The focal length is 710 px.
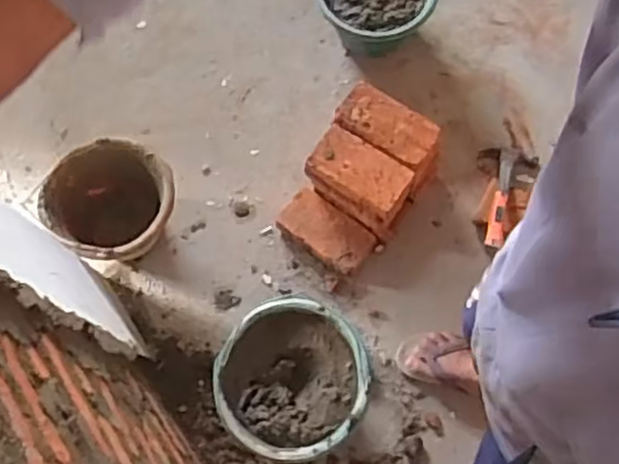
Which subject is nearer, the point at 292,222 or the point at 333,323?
the point at 333,323

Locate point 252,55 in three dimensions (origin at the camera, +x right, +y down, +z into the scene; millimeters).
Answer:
(-130, -403, 1613)

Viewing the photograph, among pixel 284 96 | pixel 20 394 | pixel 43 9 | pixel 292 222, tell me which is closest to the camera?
pixel 43 9

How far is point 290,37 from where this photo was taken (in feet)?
5.326

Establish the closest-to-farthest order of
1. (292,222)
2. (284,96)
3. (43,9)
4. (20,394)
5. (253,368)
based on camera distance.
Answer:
1. (43,9)
2. (20,394)
3. (253,368)
4. (292,222)
5. (284,96)

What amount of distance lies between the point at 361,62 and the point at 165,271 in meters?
0.627

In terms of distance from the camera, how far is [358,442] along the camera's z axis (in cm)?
134.3

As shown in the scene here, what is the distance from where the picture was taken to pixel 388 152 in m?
1.338

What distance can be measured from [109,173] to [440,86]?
74.6 cm

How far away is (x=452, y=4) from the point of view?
1.650 m

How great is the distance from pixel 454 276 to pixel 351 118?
0.383 meters

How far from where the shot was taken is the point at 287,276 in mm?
1472

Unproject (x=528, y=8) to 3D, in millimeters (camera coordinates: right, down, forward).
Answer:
(527, -538, 1689)

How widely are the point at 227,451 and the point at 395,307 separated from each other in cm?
43.2

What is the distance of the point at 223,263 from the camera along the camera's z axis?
148.4 centimetres

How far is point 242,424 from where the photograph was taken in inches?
48.50

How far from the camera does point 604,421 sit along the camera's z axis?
32.0 centimetres

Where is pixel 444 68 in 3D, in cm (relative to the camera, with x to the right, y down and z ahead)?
(30.8, -37.5, 161.0)

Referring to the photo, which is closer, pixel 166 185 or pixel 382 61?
pixel 166 185

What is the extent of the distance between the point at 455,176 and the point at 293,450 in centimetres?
66.9

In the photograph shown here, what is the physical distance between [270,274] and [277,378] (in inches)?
10.51

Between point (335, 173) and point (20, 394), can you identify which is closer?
point (20, 394)

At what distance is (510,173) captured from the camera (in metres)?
1.466
